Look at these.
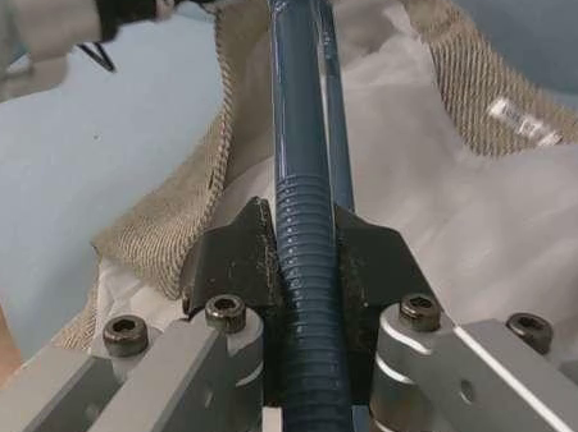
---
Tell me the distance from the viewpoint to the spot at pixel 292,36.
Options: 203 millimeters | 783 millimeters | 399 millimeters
203 millimeters
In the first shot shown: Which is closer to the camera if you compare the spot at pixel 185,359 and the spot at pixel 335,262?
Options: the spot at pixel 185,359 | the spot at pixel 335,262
the spot at pixel 185,359
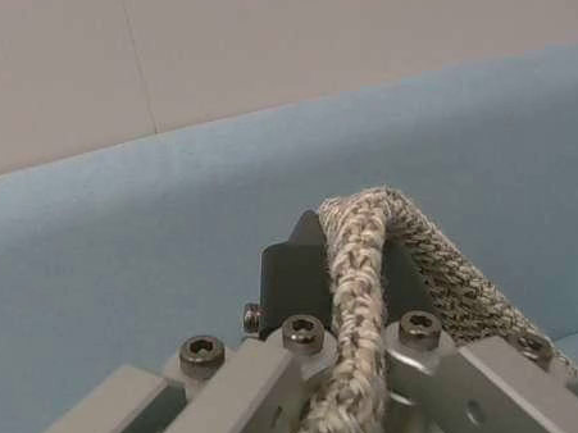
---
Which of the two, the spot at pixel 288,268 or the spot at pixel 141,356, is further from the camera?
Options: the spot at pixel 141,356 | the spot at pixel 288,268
the spot at pixel 141,356
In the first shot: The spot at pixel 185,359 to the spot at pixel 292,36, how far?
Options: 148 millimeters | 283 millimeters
148 millimeters
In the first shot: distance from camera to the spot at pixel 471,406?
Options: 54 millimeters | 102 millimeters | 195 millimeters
102 millimeters
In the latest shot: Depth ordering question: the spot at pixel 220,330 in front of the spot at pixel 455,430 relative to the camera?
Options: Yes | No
No
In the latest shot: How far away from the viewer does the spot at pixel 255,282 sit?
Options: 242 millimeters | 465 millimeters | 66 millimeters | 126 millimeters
465 millimeters
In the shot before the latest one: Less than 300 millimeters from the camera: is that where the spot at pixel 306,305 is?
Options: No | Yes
Yes
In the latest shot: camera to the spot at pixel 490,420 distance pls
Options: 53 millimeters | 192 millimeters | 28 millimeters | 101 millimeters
101 millimeters
